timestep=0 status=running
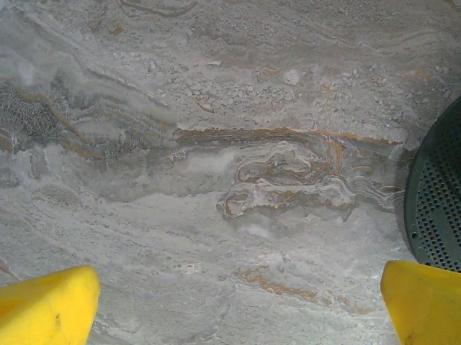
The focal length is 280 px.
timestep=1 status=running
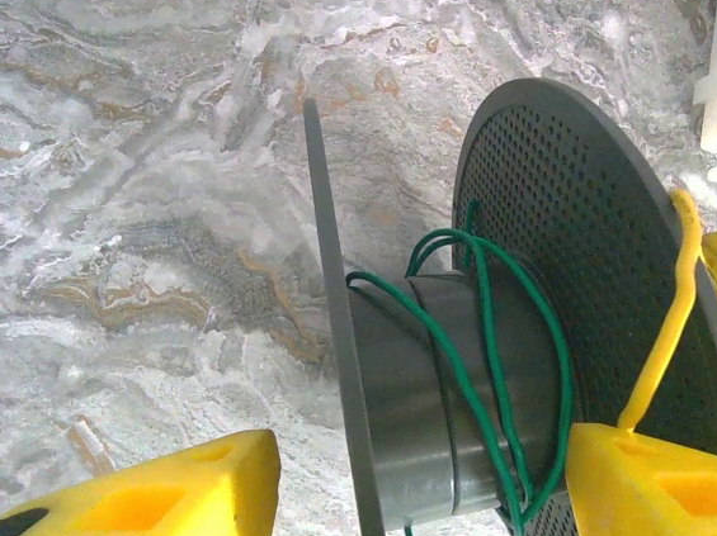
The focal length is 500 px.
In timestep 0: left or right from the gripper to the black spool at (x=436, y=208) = Right.
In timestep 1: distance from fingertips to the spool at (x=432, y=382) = 46 mm.
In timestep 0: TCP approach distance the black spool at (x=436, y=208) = 118 mm.
